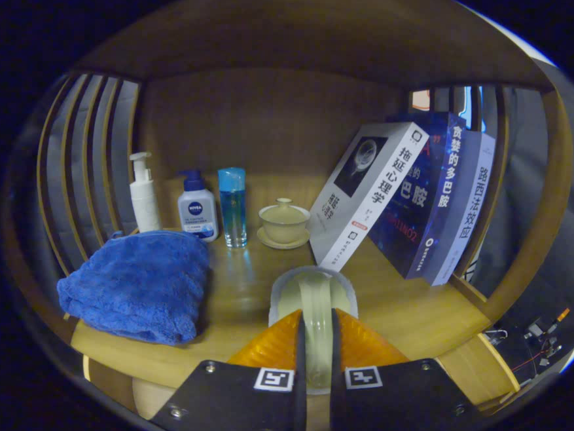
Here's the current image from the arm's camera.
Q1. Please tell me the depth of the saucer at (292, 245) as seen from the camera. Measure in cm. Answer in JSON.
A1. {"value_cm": 32.4}

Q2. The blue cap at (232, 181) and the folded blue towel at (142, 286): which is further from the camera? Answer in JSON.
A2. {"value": "blue cap"}

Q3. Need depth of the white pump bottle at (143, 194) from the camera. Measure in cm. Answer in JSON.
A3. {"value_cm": 28.7}

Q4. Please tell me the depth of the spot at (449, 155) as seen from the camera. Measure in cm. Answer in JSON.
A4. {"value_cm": 18.7}

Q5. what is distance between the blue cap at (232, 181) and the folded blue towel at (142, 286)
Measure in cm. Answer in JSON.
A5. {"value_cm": 19.8}

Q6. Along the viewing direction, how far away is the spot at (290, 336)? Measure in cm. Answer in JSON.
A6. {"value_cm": 10.1}

